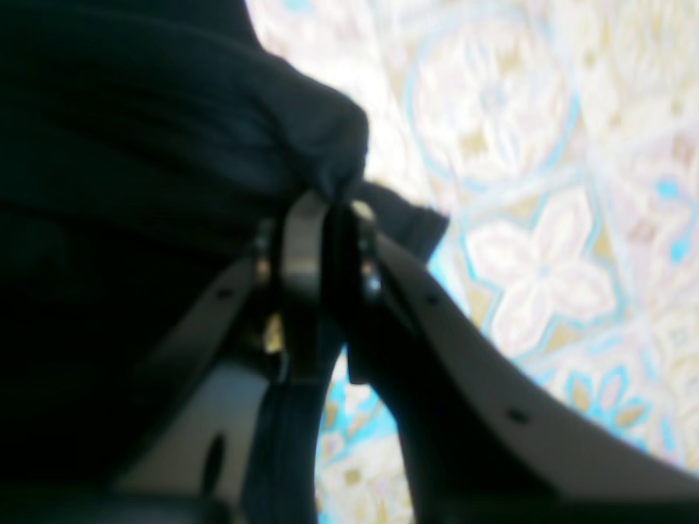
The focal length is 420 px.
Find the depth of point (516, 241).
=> 0.215m or so.
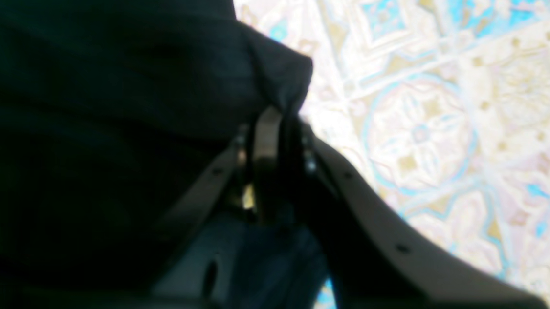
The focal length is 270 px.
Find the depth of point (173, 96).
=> 0.158m or so.
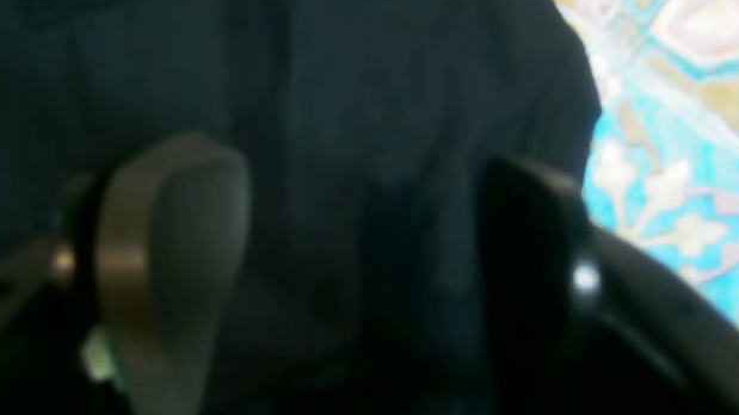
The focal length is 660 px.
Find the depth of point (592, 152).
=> 0.218m or so.
